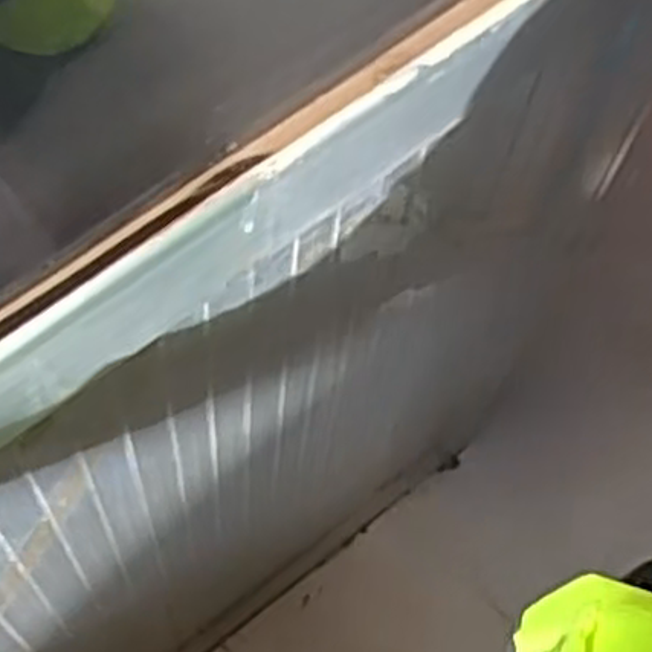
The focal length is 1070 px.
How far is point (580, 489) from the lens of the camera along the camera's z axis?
55.79 inches

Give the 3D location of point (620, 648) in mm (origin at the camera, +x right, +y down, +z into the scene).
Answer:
(78, 85, 278)

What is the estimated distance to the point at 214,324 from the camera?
58.0 centimetres

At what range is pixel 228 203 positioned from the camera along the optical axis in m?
0.487

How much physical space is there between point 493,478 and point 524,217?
2.158ft

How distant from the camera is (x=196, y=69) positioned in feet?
3.596

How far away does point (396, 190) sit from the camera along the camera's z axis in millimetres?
628

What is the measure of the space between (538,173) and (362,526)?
2.150 ft

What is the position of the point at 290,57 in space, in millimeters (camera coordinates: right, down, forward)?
(-37, -264, 1123)

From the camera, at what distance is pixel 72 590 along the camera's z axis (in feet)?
2.386

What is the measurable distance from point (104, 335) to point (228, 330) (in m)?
0.117

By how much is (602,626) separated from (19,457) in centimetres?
33.0

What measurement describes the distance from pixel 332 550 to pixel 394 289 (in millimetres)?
640

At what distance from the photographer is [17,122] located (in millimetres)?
1030

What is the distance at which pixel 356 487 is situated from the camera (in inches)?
50.60

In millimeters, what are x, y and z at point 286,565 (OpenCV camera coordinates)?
(-48, 291, 1265)

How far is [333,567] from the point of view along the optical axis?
1.320 m
